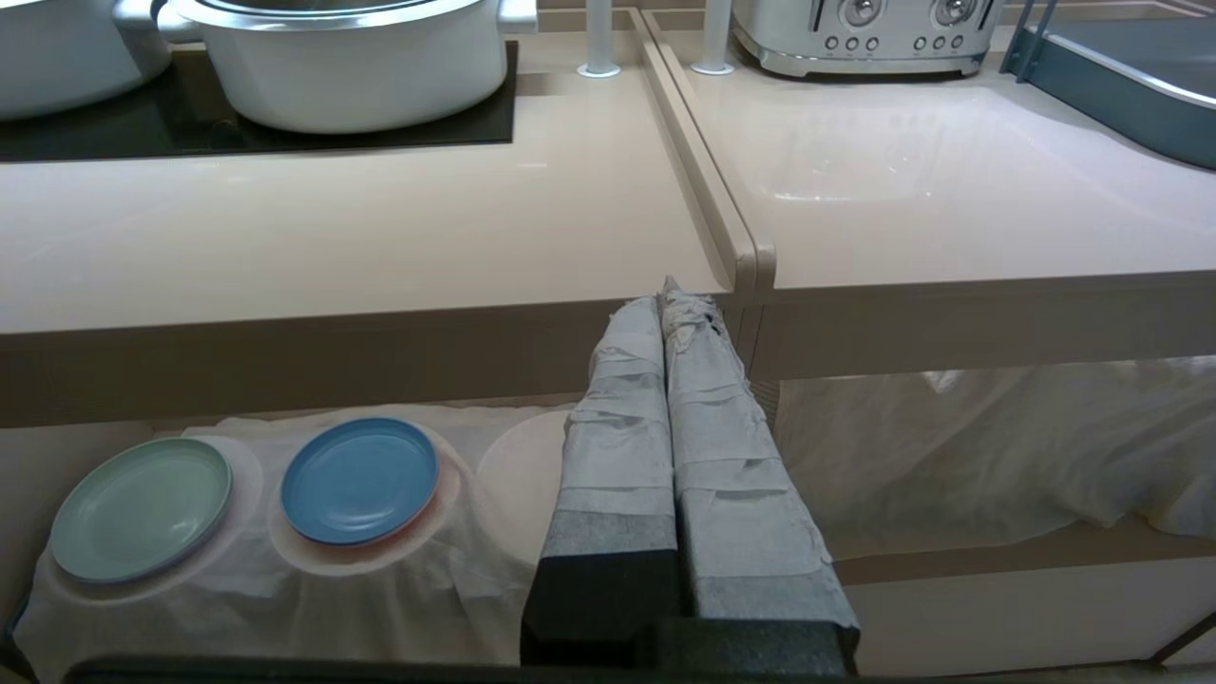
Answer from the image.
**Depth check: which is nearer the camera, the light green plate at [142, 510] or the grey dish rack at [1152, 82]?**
the grey dish rack

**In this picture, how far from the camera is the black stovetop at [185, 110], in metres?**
around 0.695 m

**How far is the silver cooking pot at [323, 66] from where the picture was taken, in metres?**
around 0.579 m

